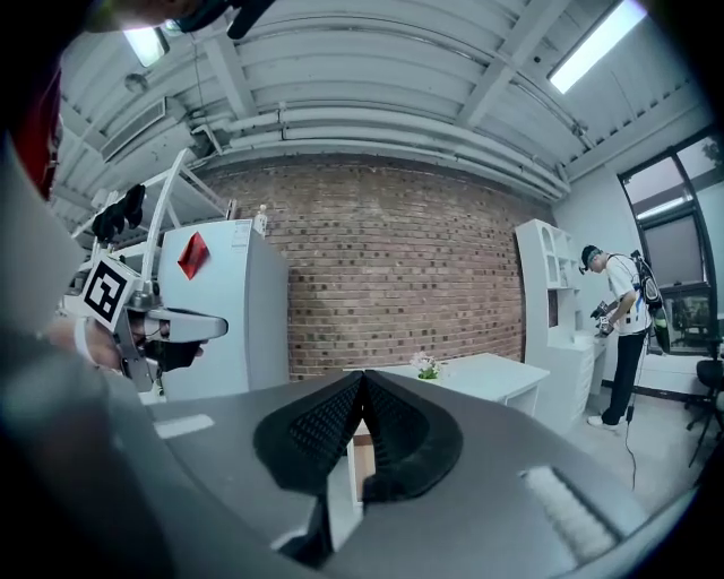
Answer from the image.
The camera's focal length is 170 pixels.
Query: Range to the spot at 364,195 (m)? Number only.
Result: 1.29
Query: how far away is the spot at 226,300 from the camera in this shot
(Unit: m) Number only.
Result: 0.52
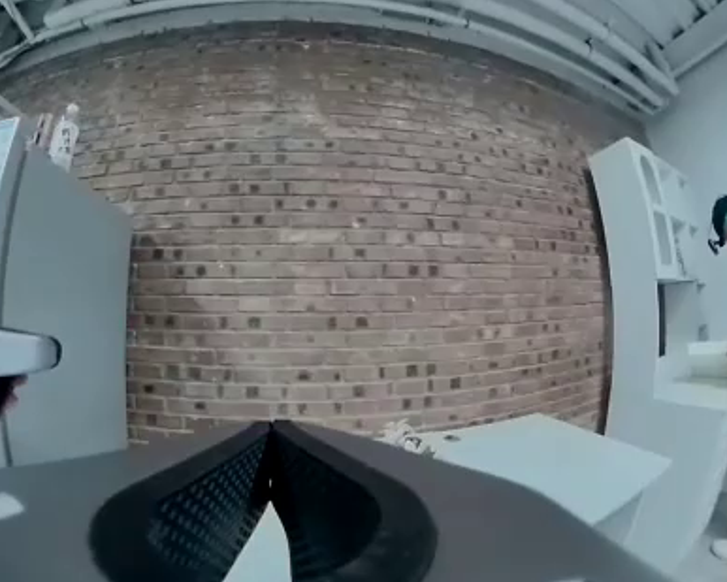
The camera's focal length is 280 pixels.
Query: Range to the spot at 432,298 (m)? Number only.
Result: 1.06
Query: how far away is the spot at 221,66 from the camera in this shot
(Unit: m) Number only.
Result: 0.90
